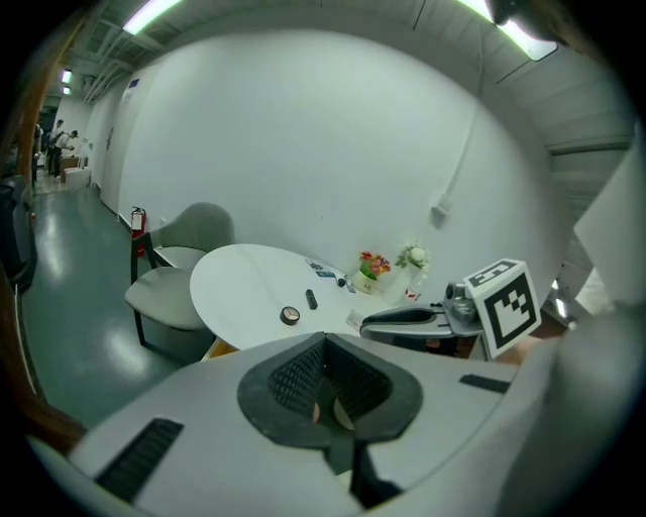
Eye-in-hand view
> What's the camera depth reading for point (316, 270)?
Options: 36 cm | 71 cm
71 cm
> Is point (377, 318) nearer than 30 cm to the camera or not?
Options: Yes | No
Yes
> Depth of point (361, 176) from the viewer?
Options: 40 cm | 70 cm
70 cm
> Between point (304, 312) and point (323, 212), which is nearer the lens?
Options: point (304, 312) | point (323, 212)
point (304, 312)
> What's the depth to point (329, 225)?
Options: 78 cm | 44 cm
78 cm
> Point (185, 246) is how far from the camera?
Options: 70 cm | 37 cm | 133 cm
70 cm
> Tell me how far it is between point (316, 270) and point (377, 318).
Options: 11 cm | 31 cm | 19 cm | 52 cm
52 cm
